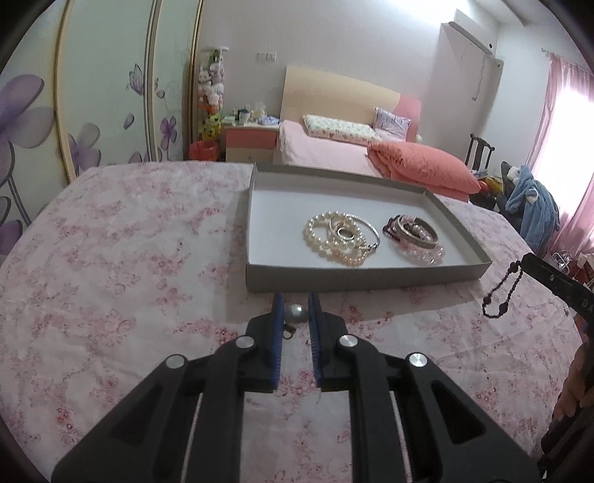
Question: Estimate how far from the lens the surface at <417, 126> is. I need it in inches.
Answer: It's 79.5 inches away.

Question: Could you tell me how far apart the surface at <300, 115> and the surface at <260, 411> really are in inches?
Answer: Roughly 87.3 inches in a straight line.

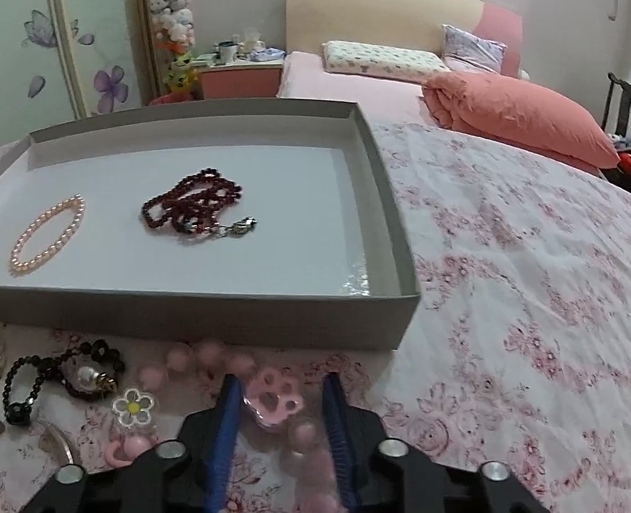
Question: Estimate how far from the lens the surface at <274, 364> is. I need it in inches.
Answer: It's 5.2 inches away.

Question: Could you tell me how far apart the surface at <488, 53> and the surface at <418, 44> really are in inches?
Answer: Roughly 17.1 inches in a straight line.

